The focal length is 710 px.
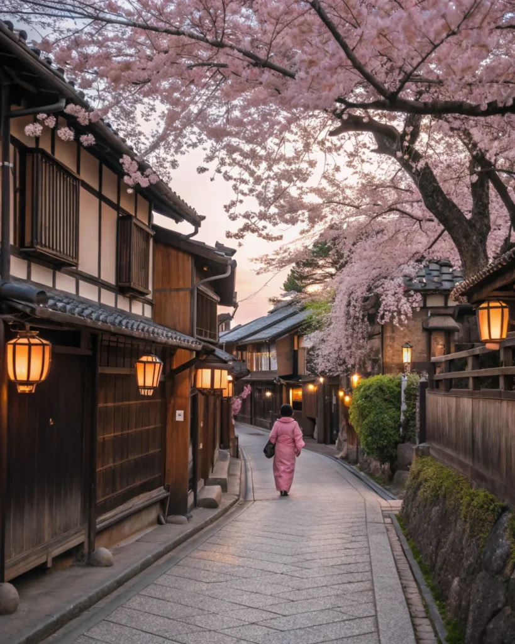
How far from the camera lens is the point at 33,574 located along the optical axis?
28.6ft

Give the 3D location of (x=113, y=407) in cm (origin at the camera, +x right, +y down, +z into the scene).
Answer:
(-224, 134, 1108)

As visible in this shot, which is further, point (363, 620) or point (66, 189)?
point (66, 189)

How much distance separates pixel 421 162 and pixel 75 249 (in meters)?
6.20

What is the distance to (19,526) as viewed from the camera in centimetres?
776

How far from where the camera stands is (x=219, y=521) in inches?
579

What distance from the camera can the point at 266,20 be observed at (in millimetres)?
6965

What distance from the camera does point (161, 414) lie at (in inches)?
554

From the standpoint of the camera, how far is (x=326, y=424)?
41.8 meters

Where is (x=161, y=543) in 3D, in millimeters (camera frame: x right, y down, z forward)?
(-1544, 3547, 11422)

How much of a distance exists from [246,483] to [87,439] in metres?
12.4

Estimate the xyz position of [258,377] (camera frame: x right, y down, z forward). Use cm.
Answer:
(5, 428, 5538)

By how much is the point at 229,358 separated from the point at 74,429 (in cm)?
798

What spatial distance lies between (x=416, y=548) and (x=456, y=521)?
302cm

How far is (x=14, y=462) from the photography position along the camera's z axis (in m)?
7.67

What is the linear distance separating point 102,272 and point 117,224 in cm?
129

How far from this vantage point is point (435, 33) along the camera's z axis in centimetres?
625

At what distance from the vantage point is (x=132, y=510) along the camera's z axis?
11555 mm

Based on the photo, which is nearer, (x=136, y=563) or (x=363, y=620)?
(x=363, y=620)

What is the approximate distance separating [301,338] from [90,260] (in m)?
40.7

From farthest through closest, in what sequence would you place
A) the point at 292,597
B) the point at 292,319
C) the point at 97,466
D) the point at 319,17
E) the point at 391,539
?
1. the point at 292,319
2. the point at 391,539
3. the point at 97,466
4. the point at 292,597
5. the point at 319,17

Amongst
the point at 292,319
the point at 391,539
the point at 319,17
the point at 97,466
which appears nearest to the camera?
the point at 319,17

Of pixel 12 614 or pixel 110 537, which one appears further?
pixel 110 537
